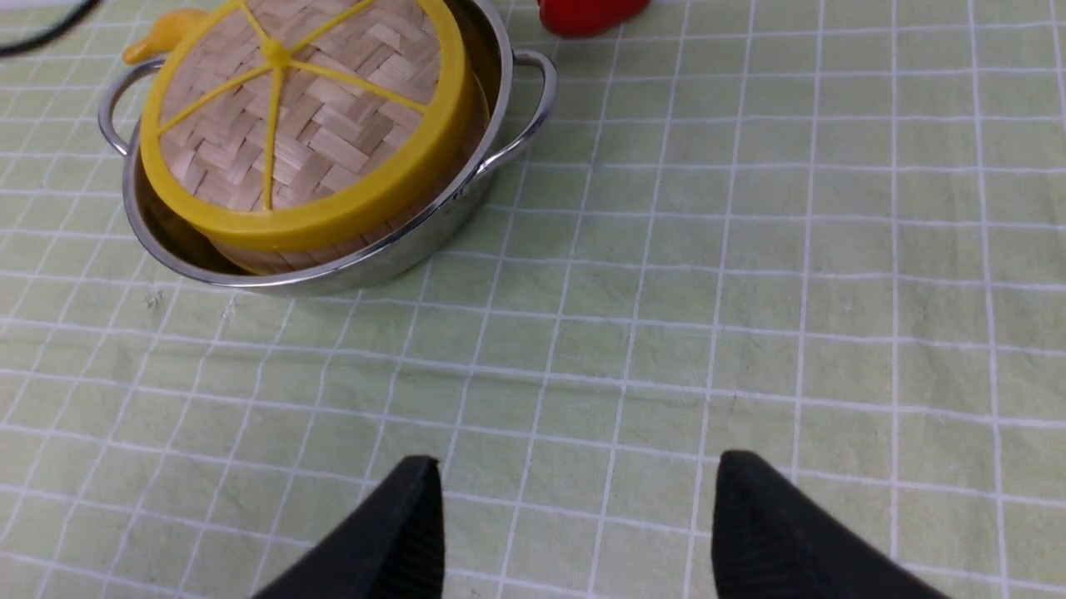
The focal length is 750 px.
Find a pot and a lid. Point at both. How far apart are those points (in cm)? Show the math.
Pot: at (176, 244), depth ≈ 49.2 cm
Lid: at (331, 81), depth ≈ 47.5 cm
Difference in the image plane ≈ 14.5 cm
Depth difference = 49.2 - 47.5 = 1.7 cm
Distance = sqrt(difference in the image plane^2 + depth difference^2) = sqrt(14.5^2 + 1.7^2) = 14.6 cm
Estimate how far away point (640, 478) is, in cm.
41.8
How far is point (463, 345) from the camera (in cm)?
48.5
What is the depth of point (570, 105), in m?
0.56
